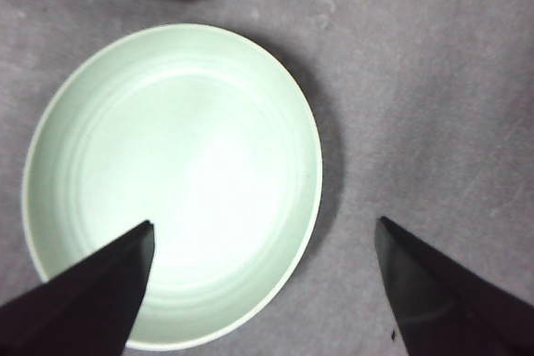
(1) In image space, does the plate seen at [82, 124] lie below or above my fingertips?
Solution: Above
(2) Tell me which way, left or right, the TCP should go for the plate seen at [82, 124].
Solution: Left
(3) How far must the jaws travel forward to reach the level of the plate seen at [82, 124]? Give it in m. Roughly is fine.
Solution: About 0.17 metres
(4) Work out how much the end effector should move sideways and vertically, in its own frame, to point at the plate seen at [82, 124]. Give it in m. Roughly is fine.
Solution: 0.13 metres left and 0.03 metres down
